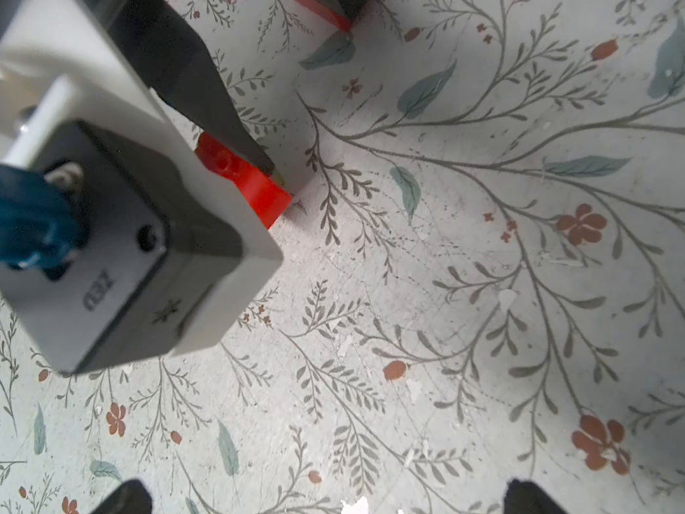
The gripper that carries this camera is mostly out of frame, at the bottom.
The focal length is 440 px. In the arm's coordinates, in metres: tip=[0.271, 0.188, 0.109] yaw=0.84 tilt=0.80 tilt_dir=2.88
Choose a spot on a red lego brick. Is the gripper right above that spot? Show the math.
Red lego brick: pixel (332, 16)
Going straight down, the gripper lands at: (437, 442)
Gap right in the picture ≈ -0.041 m
Gap up in the picture ≈ 0.194 m
Picture right, in the arm's axes = (cos(yaw), sin(yaw)) = (cos(0.84), sin(0.84)) = (0.667, 0.745)
Picture up, in the arm's axes = (-sin(yaw), cos(yaw)) = (-0.745, 0.667)
Move = gap right × picture right + gap up × picture up = -0.041 × (0.667, 0.745) + 0.194 × (-0.745, 0.667) = (-0.172, 0.099) m
New position = tip + move = (0.271, 0.188) + (-0.172, 0.099) = (0.099, 0.287) m
Length of the move = √((-0.172)² + 0.099²) = 0.198 m
Lined up (within 0.02 m)? 0.198 ≥ 0.02, so no
